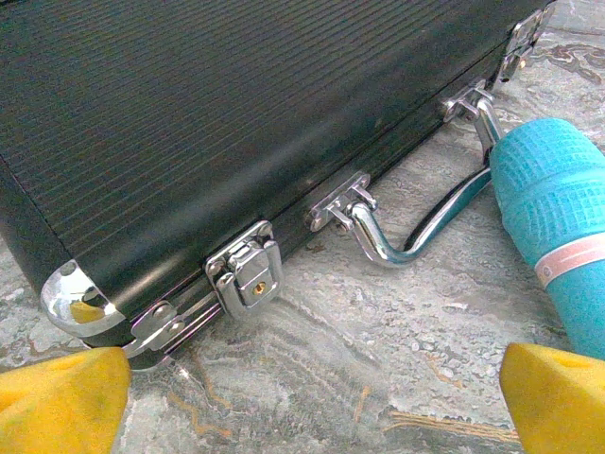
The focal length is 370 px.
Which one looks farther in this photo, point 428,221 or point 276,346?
point 428,221

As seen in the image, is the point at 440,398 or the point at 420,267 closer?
the point at 440,398

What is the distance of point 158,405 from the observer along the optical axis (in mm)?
139

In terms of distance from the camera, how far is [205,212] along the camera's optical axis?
4.26 inches

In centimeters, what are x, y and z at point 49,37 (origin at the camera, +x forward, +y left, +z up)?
(16.4, 11.5, 8.5)

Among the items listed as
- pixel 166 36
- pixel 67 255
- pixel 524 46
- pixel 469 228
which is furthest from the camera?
pixel 524 46

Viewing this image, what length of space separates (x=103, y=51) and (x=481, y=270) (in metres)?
0.19

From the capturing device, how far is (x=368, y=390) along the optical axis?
0.14m

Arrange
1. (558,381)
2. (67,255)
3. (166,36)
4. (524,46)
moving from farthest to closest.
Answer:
(524,46), (166,36), (67,255), (558,381)

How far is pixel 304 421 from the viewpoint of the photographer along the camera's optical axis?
0.439 ft

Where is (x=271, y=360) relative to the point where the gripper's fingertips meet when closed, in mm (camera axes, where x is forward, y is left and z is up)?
(54, 15, -18)

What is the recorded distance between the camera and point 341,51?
14.7 cm

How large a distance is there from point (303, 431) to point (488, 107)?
0.17m

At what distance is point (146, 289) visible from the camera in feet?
0.34

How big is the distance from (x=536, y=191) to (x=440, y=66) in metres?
0.07

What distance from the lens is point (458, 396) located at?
5.35 inches

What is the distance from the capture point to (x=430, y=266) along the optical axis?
16.8cm

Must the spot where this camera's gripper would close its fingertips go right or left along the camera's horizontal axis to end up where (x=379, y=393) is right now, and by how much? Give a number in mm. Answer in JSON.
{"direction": "right", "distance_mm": 26}

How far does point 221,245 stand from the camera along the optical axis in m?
0.12

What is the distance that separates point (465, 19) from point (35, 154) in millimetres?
178

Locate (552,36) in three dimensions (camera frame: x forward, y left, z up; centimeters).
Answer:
(27.5, -18.4, 14.4)

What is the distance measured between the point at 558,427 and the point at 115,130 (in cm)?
14.6

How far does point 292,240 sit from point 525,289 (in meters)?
0.10

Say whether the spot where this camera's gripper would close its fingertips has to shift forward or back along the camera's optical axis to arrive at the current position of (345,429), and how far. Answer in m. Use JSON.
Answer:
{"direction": "forward", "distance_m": 0.039}

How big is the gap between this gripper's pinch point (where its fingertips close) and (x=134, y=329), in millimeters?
55

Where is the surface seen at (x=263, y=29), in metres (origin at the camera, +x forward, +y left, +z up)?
(0.158, 0.019, 0.085)
